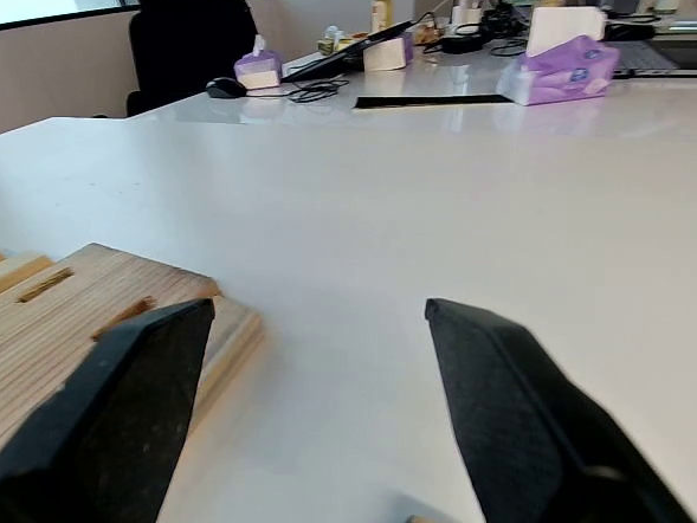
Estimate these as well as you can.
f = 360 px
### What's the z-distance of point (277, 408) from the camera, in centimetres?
16.7 cm

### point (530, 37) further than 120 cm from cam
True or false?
false

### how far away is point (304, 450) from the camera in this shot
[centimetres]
14.9 cm

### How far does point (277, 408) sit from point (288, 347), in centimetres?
3.9 cm

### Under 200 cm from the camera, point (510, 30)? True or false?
true

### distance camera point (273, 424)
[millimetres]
160 mm

